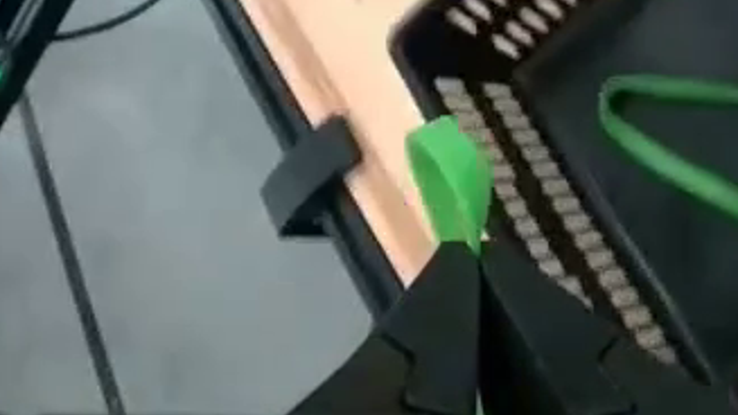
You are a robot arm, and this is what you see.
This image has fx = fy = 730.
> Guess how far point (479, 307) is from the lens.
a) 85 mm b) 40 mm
a) 85 mm
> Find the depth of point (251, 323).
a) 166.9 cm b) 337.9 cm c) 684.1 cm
a) 166.9 cm
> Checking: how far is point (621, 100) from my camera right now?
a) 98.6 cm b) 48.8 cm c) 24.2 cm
c) 24.2 cm
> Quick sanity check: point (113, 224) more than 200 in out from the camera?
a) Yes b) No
b) No
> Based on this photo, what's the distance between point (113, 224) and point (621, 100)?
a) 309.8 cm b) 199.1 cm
b) 199.1 cm
